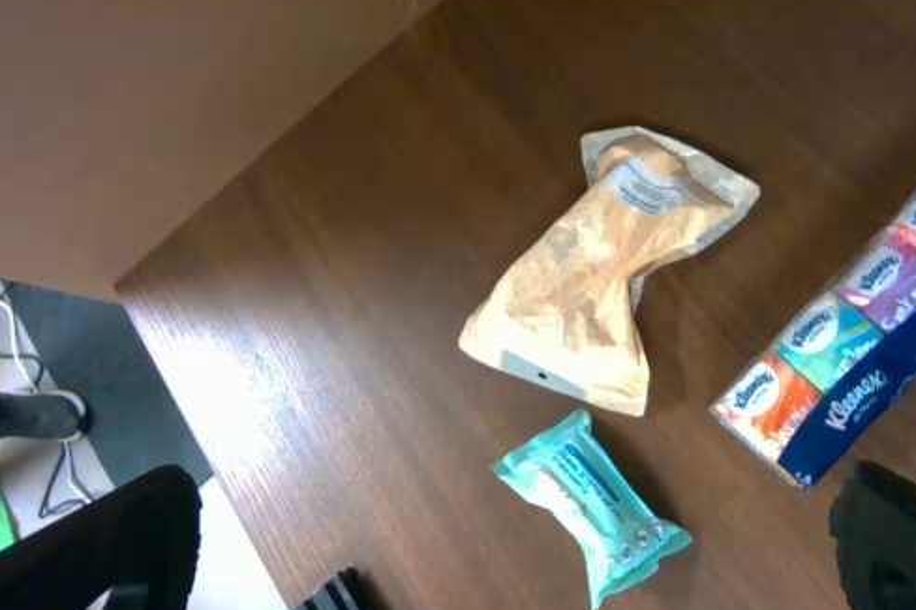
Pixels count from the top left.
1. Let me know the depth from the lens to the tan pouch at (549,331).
About 44.1 centimeters.
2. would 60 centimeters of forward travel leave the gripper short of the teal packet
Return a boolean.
False
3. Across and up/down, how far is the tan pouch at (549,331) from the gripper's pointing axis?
0.7 centimeters right / 15.2 centimeters down.
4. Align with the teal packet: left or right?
Right.
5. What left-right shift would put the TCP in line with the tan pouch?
0.7 centimeters right.
